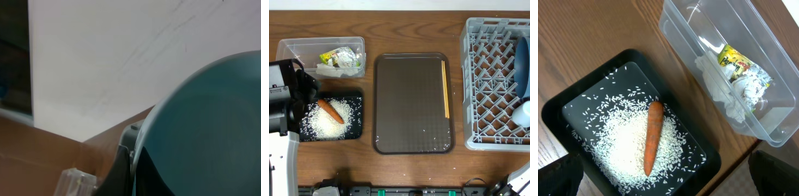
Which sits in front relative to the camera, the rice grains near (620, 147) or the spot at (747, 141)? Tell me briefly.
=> Pretty sure it's the rice grains near (620, 147).
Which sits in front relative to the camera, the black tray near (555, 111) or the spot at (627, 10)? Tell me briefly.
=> Pretty sure it's the black tray near (555, 111).
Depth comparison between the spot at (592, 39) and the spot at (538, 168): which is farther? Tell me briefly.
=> That would be the spot at (592, 39).
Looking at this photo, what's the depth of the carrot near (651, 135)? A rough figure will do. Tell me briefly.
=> Roughly 31 centimetres from the viewpoint.
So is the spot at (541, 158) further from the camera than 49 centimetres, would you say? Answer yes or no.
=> no
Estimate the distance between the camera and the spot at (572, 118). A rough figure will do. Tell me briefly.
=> Estimated at 30 centimetres.
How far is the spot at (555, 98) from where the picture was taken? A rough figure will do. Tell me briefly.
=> I'd estimate 27 centimetres.
